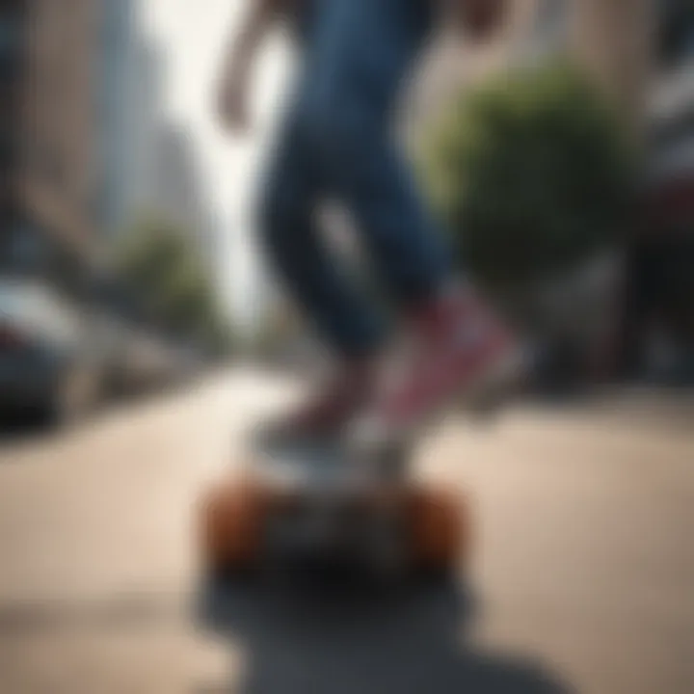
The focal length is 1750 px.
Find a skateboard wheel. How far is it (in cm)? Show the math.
Location: (233, 526)
Endpoints: (224, 574), (243, 479)
Size in pixels = √((243 - 224)² + (574 - 479)²) = 97 px
Physical size ≈ 8.2 cm
Depth = focal length × physical size / size in pixels = 1750 × 8.2 / 97 = 147.9 cm
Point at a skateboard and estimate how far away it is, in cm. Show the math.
Location: (332, 517)
Endpoints: (200, 513), (468, 522)
Size in pixels = √((468 - 200)² + (522 - 513)²) = 268 px
Physical size ≈ 23.3 cm
Depth = focal length × physical size / size in pixels = 1750 × 23.3 / 268 = 152.1 cm
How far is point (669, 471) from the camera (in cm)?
147.3
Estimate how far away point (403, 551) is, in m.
1.620
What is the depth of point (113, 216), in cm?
141.5
